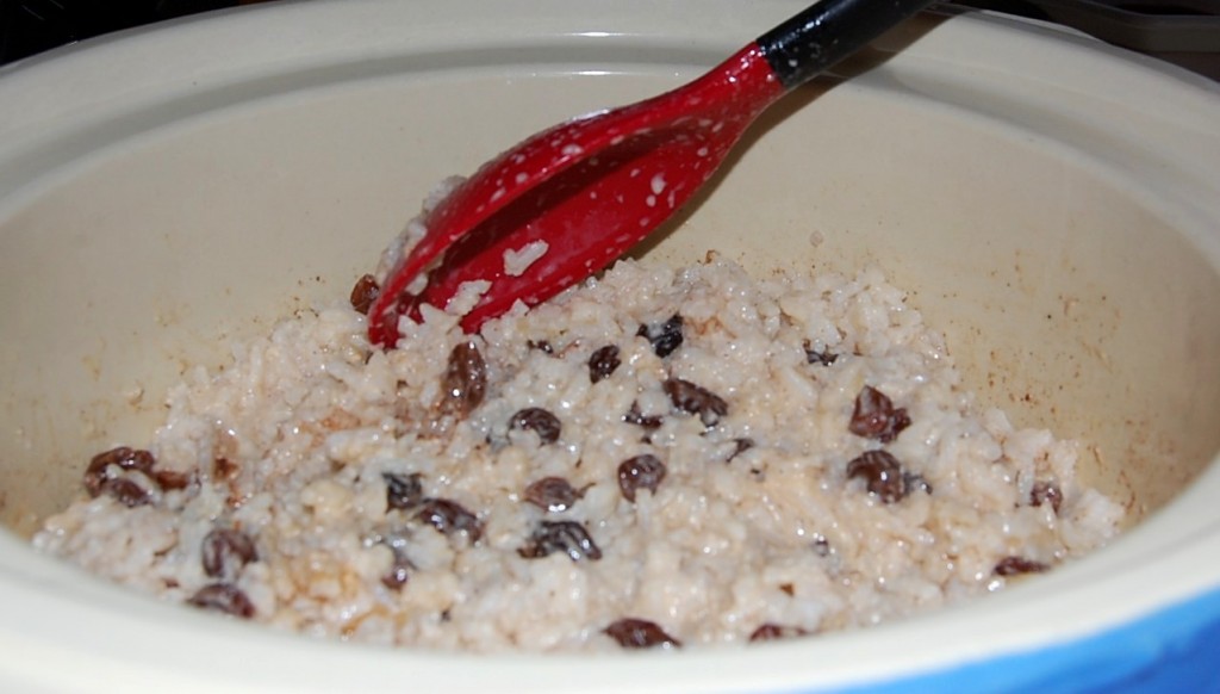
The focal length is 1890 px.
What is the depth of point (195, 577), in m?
0.368
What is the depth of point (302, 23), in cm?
46.6
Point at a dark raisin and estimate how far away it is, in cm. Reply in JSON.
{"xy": [560, 541], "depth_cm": 37.8}
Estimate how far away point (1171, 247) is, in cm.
39.0
